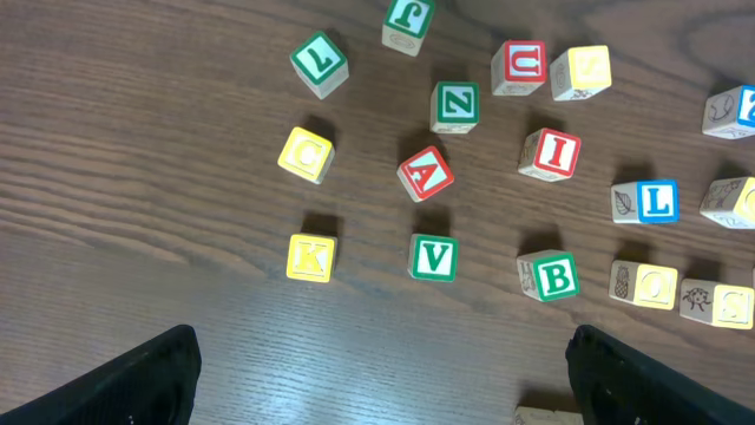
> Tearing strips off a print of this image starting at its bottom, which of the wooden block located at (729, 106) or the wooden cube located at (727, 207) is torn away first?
the wooden cube
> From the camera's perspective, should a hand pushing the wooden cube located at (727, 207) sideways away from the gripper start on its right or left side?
left
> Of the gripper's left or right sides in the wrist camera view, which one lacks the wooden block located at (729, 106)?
left
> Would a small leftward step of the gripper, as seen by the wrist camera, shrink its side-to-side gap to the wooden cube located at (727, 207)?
no
